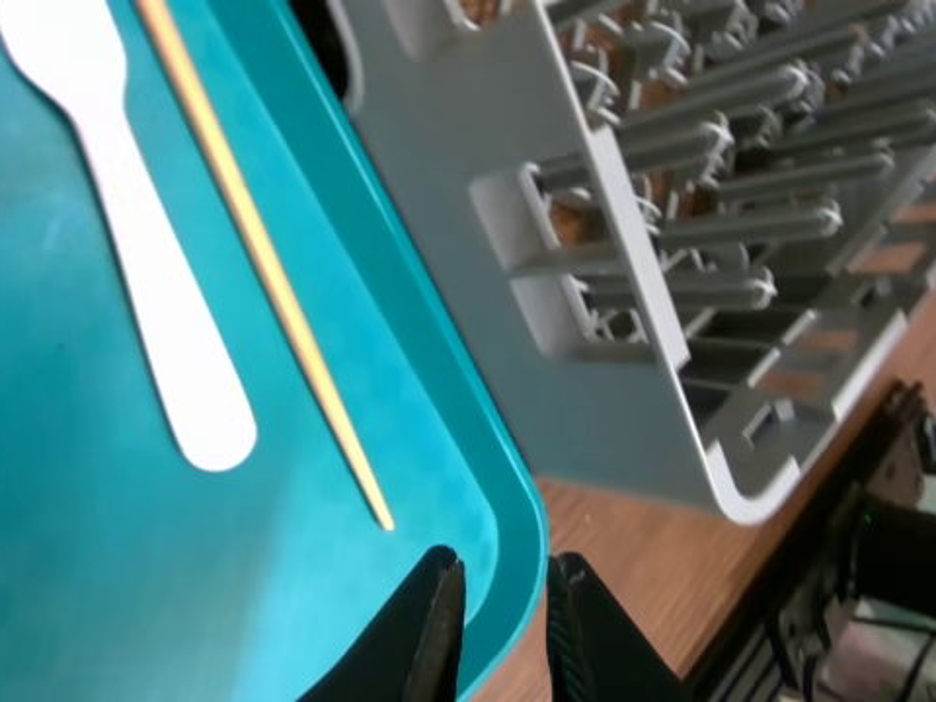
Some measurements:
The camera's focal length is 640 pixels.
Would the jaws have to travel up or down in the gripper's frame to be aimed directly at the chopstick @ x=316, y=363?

down

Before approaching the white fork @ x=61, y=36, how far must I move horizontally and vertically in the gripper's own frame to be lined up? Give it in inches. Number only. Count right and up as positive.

[-4.4, 2.9]

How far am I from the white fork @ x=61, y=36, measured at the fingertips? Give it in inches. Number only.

6.8

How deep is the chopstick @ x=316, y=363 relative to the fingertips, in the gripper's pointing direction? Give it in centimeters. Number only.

11.4

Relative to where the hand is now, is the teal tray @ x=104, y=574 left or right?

left

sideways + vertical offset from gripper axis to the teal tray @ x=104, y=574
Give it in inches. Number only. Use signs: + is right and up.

[-4.5, -2.5]

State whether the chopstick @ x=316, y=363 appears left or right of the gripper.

left

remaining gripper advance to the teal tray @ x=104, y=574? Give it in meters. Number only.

0.061

